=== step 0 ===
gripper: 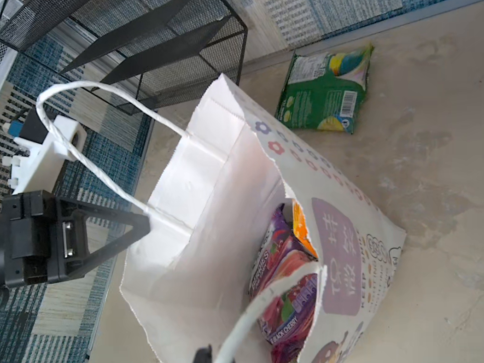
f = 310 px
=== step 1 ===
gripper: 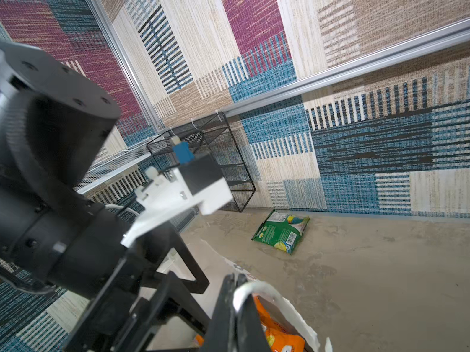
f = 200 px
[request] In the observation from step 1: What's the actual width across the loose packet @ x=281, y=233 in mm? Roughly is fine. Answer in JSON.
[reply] {"result_mm": 134}
